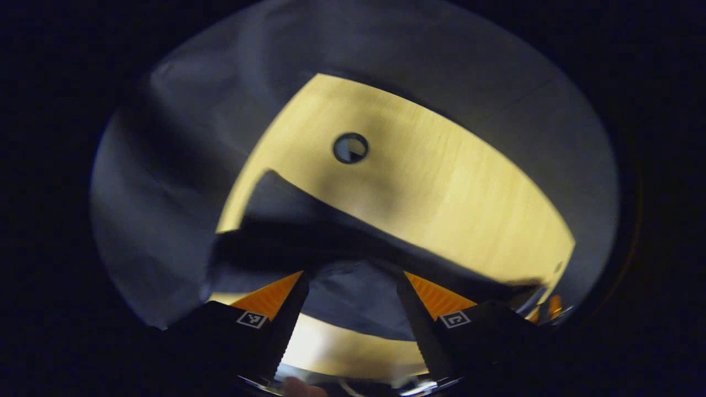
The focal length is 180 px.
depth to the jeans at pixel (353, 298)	0.250 metres
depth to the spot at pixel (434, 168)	0.287 metres
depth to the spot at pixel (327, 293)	0.253 metres
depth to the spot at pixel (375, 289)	0.253 metres
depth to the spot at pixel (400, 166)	0.285 metres
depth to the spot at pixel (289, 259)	0.252 metres
